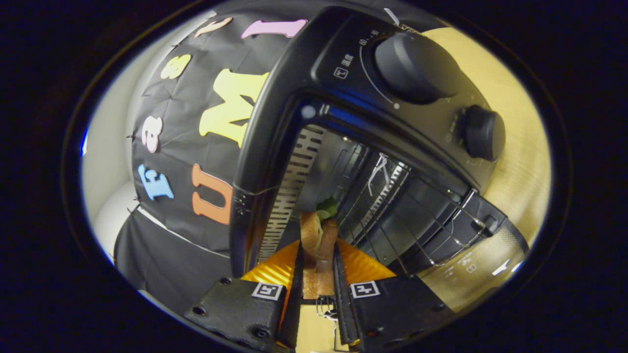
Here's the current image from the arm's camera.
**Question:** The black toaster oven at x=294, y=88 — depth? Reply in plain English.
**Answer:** In this image, the depth of the black toaster oven at x=294, y=88 is roughly 49 mm.

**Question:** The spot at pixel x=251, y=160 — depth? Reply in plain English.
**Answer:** In this image, the depth of the spot at pixel x=251, y=160 is roughly 63 mm.

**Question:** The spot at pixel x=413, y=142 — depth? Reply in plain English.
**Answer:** In this image, the depth of the spot at pixel x=413, y=142 is roughly 61 mm.

